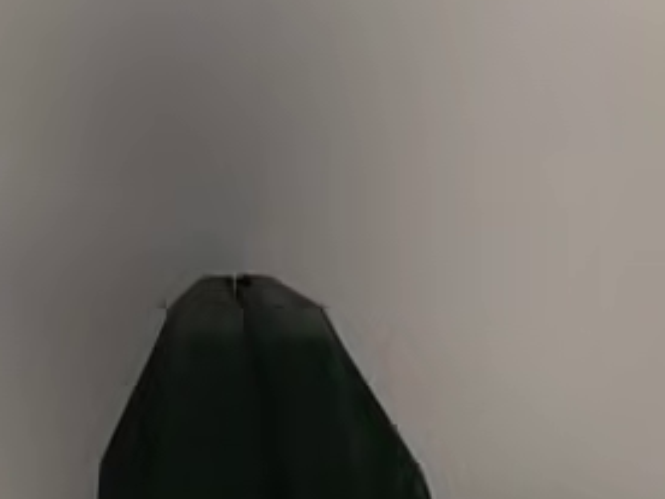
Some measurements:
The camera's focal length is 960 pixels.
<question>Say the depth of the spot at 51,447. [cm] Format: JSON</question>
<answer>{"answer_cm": 14.4}</answer>
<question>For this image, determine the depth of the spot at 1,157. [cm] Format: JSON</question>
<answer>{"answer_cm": 14.7}</answer>
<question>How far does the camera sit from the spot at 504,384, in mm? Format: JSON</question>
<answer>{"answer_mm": 145}</answer>
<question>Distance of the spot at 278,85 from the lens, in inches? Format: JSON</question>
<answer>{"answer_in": 5.7}</answer>
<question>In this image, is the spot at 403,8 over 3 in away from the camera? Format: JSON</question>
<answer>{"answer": true}</answer>
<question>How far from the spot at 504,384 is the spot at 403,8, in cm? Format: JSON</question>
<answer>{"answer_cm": 5.7}</answer>
